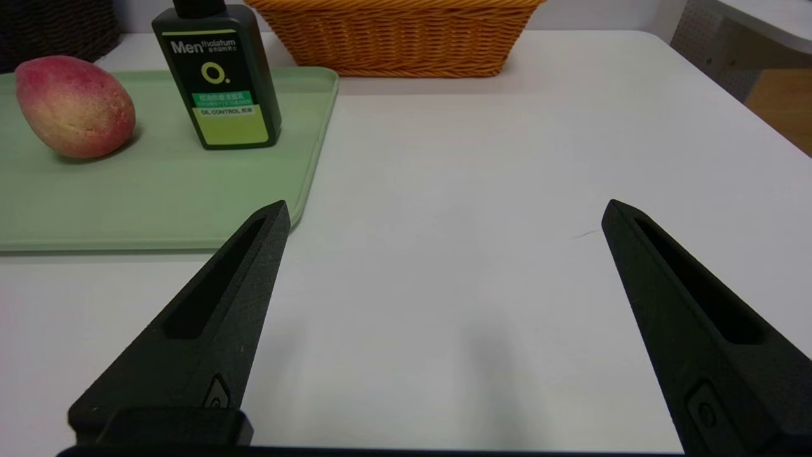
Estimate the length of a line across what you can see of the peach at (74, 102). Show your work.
Physical size ~ 7.6 cm
Opposite edges: (70, 57), (80, 157)
Size in the image = sqrt((80 - 70)**2 + (157 - 57)**2) = 100 px
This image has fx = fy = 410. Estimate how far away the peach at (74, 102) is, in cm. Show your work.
Distance = focal length * physical size / size in the image = 410 * 7.6 / 100 = 31.2 cm
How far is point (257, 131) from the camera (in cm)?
33.4
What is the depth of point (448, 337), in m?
0.214
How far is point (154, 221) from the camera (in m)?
0.280
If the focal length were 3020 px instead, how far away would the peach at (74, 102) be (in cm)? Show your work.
Distance = focal length * physical size / size in the image = 3020 * 7.6 / 100 = 229.5 cm
